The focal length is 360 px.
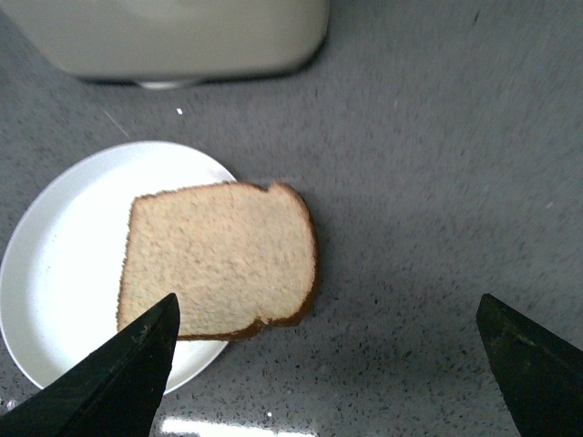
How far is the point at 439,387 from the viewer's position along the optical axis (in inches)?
8.62

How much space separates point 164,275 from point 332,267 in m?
0.112

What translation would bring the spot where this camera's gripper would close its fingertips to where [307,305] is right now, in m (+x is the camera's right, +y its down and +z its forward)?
(0.001, 0.025, 0.110)

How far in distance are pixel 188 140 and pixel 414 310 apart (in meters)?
0.218

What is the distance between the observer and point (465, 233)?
250 mm

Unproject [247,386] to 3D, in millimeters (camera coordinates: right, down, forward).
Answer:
(-28, 104, 230)

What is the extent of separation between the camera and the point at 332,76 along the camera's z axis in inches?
12.18

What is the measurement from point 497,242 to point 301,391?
164mm

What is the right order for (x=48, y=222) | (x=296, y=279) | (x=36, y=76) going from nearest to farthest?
(x=296, y=279)
(x=48, y=222)
(x=36, y=76)

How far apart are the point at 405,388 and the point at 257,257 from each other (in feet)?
0.398

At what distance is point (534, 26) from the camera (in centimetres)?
30.9

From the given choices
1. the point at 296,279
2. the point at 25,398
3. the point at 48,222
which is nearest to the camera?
the point at 296,279

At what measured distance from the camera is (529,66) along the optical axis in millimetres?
294

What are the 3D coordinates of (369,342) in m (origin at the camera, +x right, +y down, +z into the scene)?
(0.049, 0.077, 0.232)

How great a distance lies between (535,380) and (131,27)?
29.9 centimetres

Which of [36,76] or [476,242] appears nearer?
[476,242]

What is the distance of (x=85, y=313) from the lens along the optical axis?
25.3cm

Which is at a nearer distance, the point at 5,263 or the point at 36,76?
the point at 5,263

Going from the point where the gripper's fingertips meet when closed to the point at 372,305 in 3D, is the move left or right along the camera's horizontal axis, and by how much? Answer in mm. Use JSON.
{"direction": "right", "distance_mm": 45}

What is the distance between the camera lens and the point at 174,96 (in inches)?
12.52

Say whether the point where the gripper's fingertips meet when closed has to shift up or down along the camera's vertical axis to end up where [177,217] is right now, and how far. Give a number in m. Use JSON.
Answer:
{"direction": "up", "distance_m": 0.026}

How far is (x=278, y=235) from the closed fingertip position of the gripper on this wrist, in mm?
128

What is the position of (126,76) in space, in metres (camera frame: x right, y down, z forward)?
(-0.141, -0.124, 0.306)

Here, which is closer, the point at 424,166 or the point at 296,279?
the point at 296,279

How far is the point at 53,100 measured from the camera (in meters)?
0.330

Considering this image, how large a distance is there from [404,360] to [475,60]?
249mm

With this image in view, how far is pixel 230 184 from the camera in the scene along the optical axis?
0.244 m
